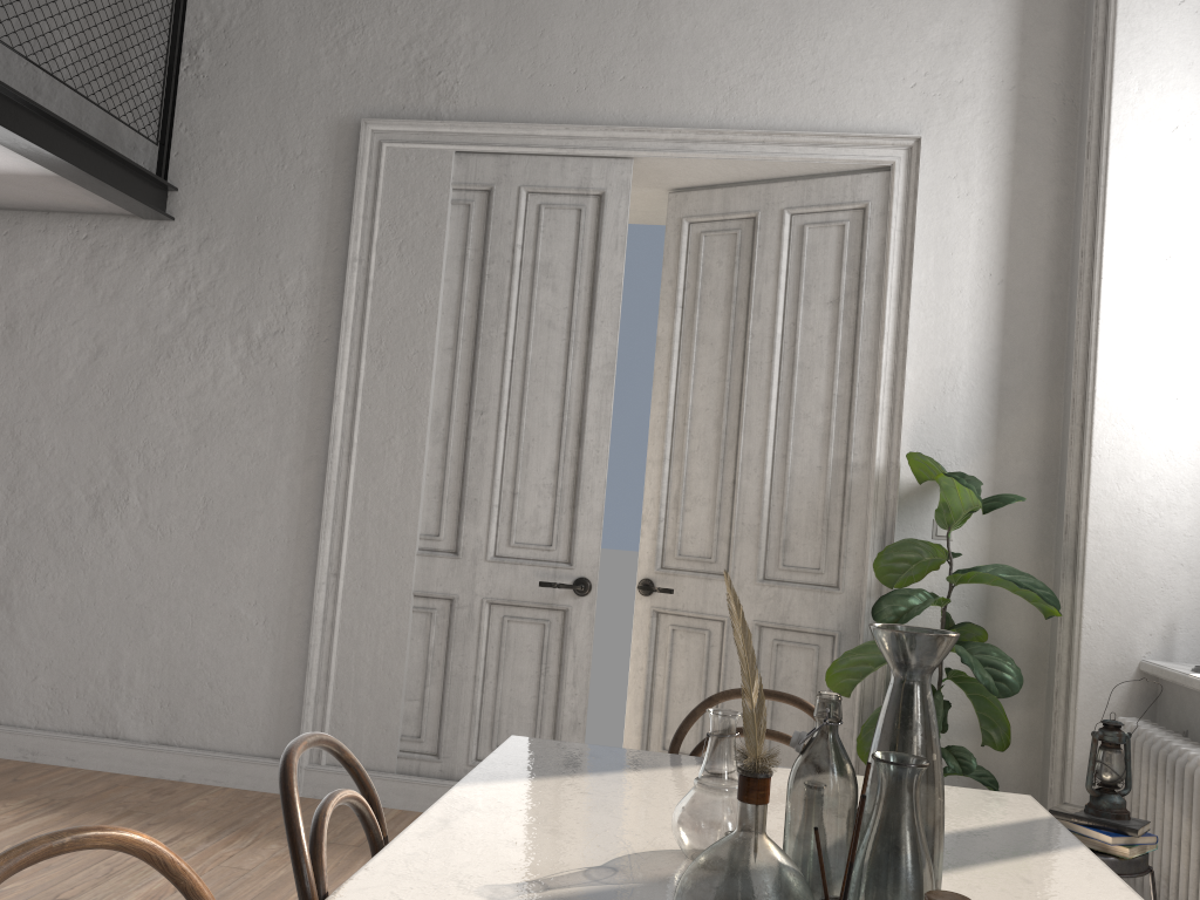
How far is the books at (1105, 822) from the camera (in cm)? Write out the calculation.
Endpoints: (1048, 809), (1149, 830)
Actual span ≈ 27.5 cm
Apparent span = sqrt((1149 - 1048)^2 + (830 - 809)^2) = 103 px
Focal length ≈ 1040 px
Depth = focal length * actual span / apparent span = 1040 * 27.5 / 103 = 277.7 cm
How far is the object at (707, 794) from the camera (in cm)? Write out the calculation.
Endpoints: (708, 709), (705, 849)
Actual span ≈ 21.0 cm
Apparent span = sqrt((708 - 705)^2 + (849 - 709)^2) = 140 px
Depth = focal length * actual span / apparent span = 1040 * 21.0 / 140 = 156.0 cm
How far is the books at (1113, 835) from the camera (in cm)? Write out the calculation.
Endpoints: (1061, 822), (1157, 838)
Actual span ≈ 26.1 cm
Apparent span = sqrt((1157 - 1061)^2 + (838 - 822)^2) = 97 px
Depth = focal length * actual span / apparent span = 1040 * 26.1 / 97 = 279.8 cm
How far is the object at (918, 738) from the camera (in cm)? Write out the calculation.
Endpoints: (953, 631), (936, 887)
Actual span ≈ 33.7 cm
Apparent span = sqrt((953 - 936)^2 + (887 - 631)^2) = 257 px
Depth = focal length * actual span / apparent span = 1040 * 33.7 / 257 = 136.4 cm
